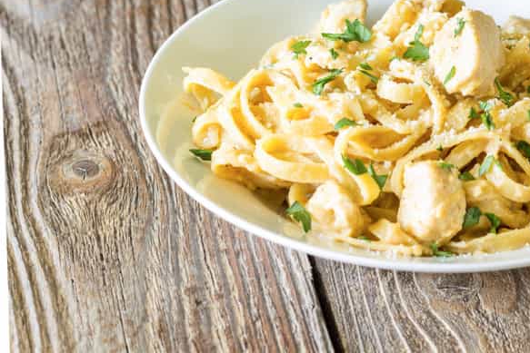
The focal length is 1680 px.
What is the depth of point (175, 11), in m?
0.93
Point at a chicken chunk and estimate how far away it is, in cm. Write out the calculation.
Position in the image: (432, 202)
Opposite edges: (427, 161), (435, 243)
Size in pixels = √((435 - 427)² + (243 - 161)²) = 82 px
Physical size ≈ 3.5 cm
Distance = focal length · physical size / size in pixels = 1680 · 3.5 / 82 = 71.7 cm
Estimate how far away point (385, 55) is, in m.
0.77
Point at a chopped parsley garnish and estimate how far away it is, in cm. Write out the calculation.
Position in the image: (351, 33)
Opposite edges: (323, 36), (370, 31)
Size in pixels = √((370 - 323)² + (36 - 31)²) = 47 px
Physical size ≈ 2.2 cm
Distance = focal length · physical size / size in pixels = 1680 · 2.2 / 47 = 78.6 cm
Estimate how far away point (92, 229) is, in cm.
76.6
